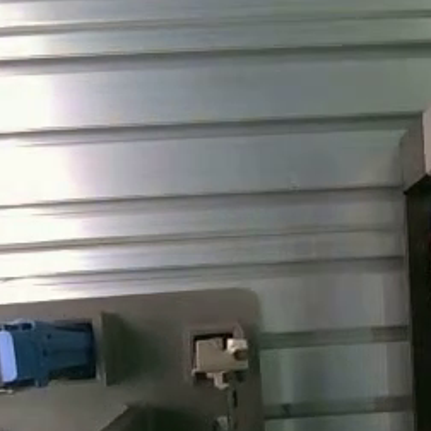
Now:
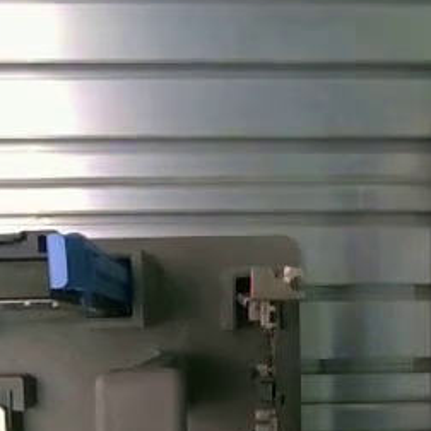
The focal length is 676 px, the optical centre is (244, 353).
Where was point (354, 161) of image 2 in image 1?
[306, 213]
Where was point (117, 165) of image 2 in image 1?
[80, 227]
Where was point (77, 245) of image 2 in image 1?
[26, 337]
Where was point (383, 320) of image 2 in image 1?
[342, 364]
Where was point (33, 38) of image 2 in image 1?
out of view
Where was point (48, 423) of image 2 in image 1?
out of view
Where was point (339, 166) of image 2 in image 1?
[291, 218]
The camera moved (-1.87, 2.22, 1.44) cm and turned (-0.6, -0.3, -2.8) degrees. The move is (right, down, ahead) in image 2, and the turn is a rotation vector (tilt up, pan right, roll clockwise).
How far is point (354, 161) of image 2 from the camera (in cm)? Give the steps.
Same point in image 1: (306, 213)
Lens distortion: small
Without the rotation = (306, 213) rotated by (0.6, 0.3, 2.8) degrees = (317, 209)
Disparity in y = 209 − 161 = 48 px
Pixels from centre = 209 − 353 = -144 px
Depth = (focal length × move down − pixels from centre × move ahead) / disparity = (676 × 2.22 − (-144) × 1.44) / 48 = (1500.72 − (-207.36)) / 48 = 1708.08 / 48 = 35.6 cm
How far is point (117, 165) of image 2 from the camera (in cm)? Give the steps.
Same point in image 1: (80, 227)
Lens distortion: small
Without the rotation = (80, 227) rotated by (0.6, 0.3, 2.8) degrees = (90, 212)
Disparity in y = 212 − 165 = 47 px
Pixels from centre = 212 − 353 = -141 px
Depth = (focal length × move down − pixels from centre × move ahead) / disparity = (676 × 2.22 − (-141) × 1.44) / 47 = (1500.72 − (-203.04)) / 47 = 1703.76 / 47 = 36.3 cm
